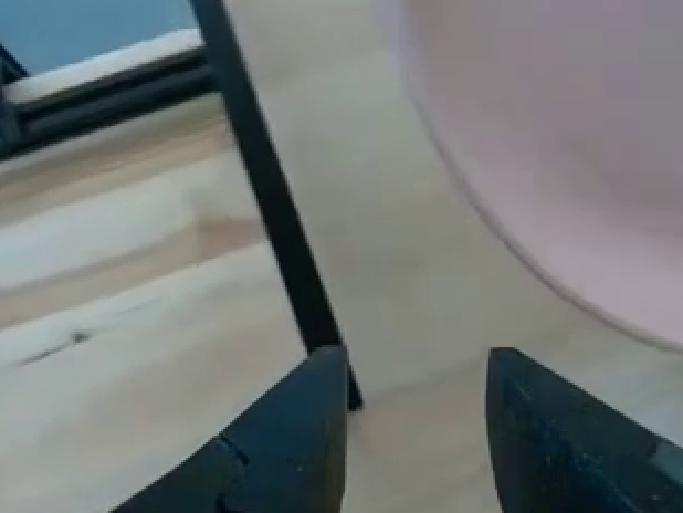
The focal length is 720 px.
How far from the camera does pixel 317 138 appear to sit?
0.827 ft

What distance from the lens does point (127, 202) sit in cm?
40.3

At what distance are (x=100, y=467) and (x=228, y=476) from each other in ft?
1.10

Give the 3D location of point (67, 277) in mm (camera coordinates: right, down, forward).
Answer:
(-149, 11, 393)

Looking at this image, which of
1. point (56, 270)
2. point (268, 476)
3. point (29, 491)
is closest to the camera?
point (268, 476)

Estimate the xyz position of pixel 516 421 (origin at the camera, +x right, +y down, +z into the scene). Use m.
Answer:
(0.022, 0.020, 0.088)

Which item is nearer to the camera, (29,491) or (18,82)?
(29,491)

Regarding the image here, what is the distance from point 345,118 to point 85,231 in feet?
0.68

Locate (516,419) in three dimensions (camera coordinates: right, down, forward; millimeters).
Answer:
(22, 20, 88)

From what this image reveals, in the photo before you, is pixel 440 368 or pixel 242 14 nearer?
pixel 242 14

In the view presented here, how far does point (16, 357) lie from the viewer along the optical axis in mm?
383

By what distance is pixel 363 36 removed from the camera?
10.29 inches

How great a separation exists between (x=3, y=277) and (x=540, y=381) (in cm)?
36.8

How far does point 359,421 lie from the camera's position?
37.2 cm

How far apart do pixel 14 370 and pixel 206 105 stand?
179mm

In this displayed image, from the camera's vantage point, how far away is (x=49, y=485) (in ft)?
1.21

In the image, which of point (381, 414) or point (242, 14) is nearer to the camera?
point (242, 14)

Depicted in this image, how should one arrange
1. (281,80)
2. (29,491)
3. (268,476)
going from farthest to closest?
(29,491), (281,80), (268,476)

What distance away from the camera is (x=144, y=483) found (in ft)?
1.20

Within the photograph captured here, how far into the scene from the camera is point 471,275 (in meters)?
0.39

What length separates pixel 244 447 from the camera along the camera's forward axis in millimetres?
72

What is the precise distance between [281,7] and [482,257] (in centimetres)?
18.7

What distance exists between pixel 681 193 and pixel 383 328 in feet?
0.76
